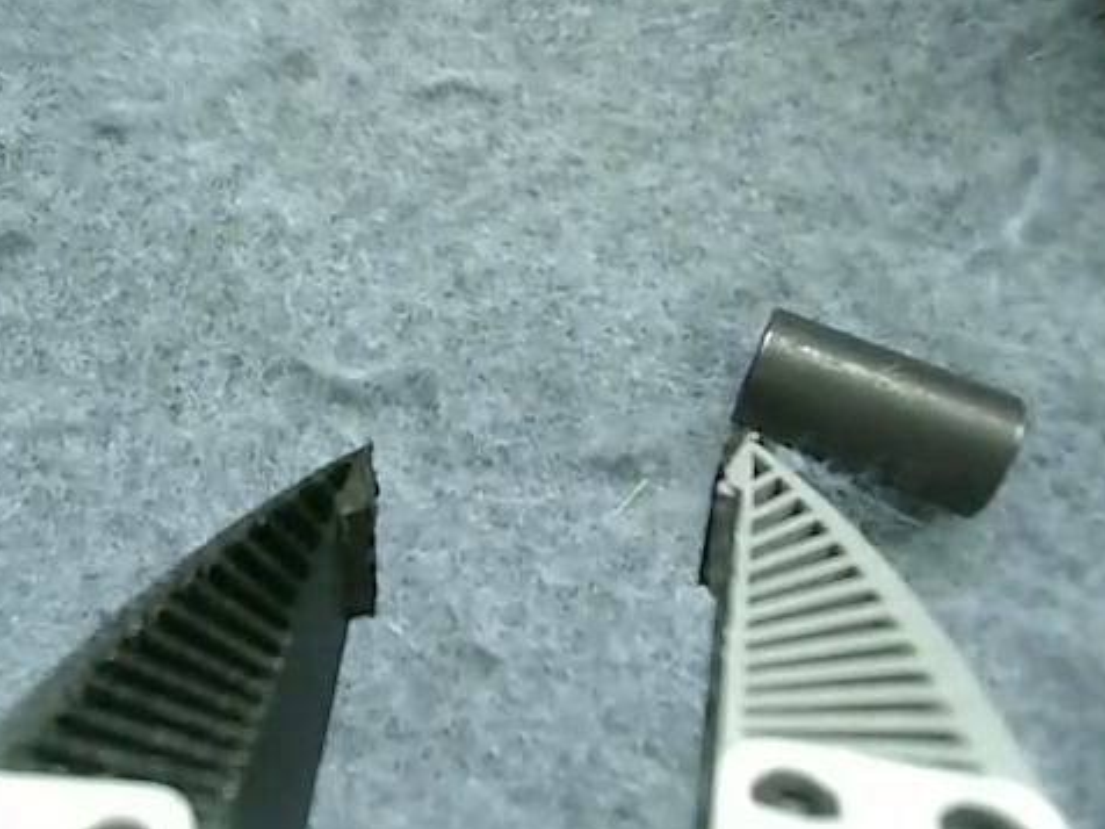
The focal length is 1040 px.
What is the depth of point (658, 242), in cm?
16.7
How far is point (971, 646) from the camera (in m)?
0.14
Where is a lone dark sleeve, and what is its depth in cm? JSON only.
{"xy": [876, 414], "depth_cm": 14.0}
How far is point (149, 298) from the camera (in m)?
0.18
